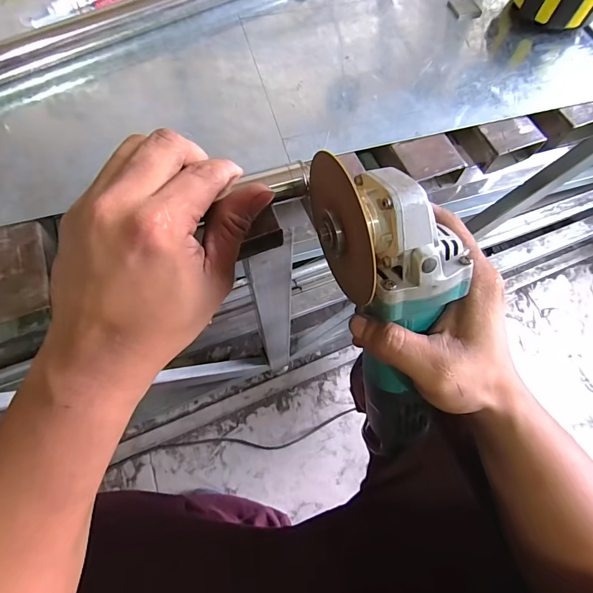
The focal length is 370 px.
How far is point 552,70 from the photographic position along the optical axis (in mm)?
316

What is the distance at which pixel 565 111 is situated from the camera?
30.0 cm

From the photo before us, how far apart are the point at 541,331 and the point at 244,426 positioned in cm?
91.7

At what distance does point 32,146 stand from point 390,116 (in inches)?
10.81

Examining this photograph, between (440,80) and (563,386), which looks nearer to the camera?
(440,80)

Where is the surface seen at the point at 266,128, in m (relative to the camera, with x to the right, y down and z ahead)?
(-0.024, -0.132, 0.284)

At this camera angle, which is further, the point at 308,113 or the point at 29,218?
the point at 308,113

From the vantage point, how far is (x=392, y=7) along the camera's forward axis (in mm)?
335

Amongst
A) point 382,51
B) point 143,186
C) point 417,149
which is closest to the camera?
point 143,186

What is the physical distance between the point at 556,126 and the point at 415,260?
0.218m

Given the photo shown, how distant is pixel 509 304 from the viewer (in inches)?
45.92

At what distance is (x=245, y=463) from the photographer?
3.271 ft

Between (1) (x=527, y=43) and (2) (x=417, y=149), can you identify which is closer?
(2) (x=417, y=149)

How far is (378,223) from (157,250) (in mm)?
116

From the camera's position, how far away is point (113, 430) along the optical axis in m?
0.218

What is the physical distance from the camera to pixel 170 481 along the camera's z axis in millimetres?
985

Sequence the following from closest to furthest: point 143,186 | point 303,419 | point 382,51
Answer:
point 143,186 < point 382,51 < point 303,419

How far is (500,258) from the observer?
40.61 inches

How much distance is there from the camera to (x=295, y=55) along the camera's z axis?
0.314 m

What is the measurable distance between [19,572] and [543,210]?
1244mm

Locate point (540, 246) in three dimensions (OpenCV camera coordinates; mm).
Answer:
(688, -142, 1039)

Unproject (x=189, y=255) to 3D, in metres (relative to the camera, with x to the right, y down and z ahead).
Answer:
(-0.057, -0.022, 0.200)
